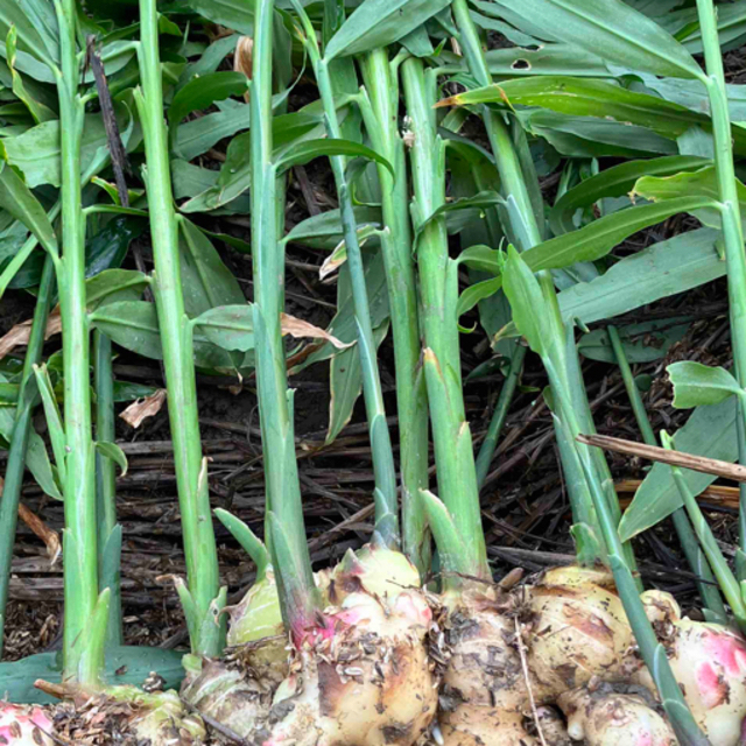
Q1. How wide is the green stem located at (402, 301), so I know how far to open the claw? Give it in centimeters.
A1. 1.2 cm

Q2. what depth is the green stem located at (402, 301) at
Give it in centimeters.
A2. 53.7 cm

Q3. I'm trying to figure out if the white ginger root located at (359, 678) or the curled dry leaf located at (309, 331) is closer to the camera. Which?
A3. the white ginger root

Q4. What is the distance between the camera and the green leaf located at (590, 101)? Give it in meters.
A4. 0.530 m

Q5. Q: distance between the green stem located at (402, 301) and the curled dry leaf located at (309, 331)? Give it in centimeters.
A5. 4.2 cm

